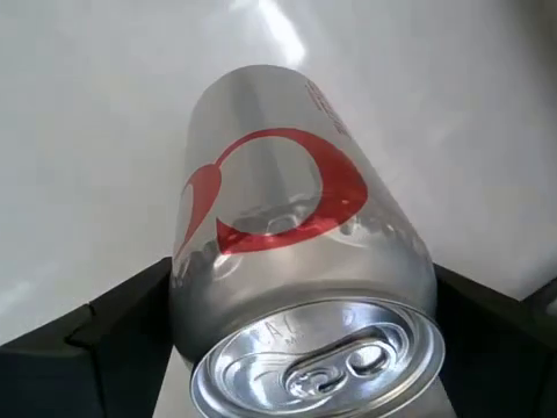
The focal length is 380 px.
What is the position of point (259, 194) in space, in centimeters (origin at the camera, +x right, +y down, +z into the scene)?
(-0.4, -0.3, 8.2)

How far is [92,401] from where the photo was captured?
0.194ft

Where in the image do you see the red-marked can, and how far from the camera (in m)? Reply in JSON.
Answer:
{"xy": [293, 279], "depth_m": 0.069}

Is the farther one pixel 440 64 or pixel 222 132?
pixel 440 64

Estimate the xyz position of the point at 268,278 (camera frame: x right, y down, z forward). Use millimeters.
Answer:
(-2, 13, 69)

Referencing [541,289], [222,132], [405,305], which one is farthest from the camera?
[541,289]

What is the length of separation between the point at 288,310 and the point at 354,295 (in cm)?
1.2

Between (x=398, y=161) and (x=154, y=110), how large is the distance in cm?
17.9

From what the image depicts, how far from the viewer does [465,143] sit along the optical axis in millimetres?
287

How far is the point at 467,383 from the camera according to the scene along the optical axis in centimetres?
8.2

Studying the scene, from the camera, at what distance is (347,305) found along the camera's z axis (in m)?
0.070

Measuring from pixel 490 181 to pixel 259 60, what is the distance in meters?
0.198

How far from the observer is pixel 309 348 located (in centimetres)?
7.6

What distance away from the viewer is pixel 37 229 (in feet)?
0.838

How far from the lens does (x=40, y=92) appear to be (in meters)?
0.241

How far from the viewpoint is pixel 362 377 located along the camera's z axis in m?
0.084

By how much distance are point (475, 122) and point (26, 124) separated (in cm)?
32.0

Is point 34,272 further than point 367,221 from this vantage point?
Yes
